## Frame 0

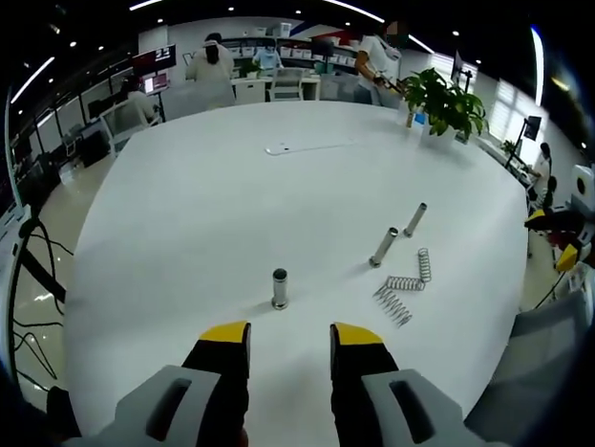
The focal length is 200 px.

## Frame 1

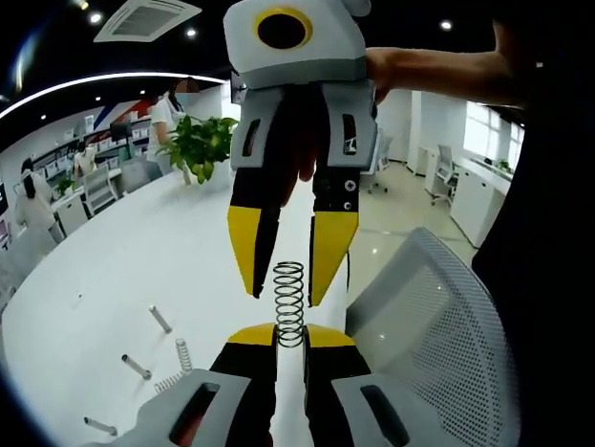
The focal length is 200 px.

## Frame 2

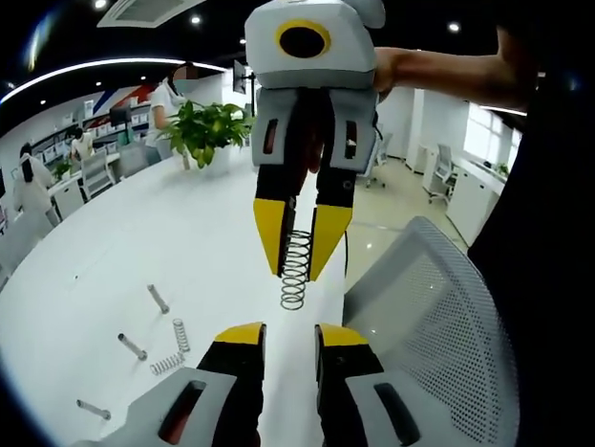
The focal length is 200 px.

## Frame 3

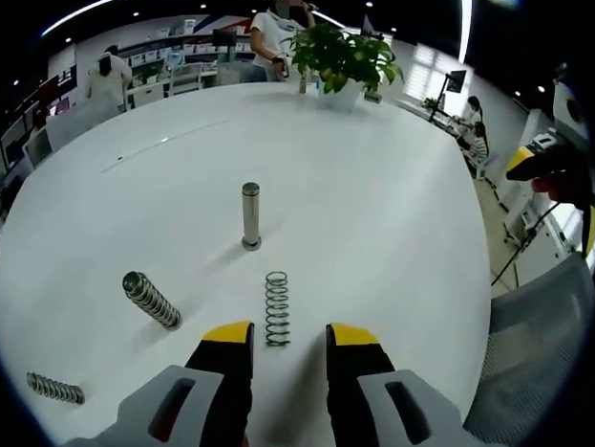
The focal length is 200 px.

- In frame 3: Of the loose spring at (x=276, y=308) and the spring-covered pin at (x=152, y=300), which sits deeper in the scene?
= loose spring
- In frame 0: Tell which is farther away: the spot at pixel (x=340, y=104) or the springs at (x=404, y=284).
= spot at pixel (x=340, y=104)
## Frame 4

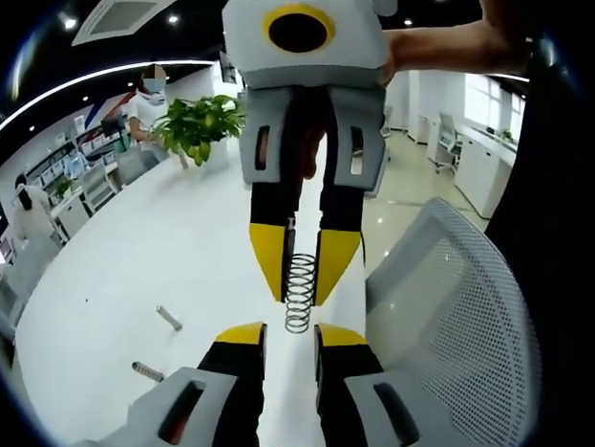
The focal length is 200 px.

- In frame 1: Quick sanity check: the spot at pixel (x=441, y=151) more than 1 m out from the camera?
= yes
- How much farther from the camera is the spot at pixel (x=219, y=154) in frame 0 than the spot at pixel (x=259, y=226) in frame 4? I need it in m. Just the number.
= 0.317
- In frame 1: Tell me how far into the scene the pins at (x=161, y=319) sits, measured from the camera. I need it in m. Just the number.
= 0.227
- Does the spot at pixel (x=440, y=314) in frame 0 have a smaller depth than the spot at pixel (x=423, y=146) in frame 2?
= yes
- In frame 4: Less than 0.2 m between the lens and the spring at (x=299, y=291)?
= yes
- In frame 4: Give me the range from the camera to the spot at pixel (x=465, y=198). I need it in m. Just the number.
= 1.874
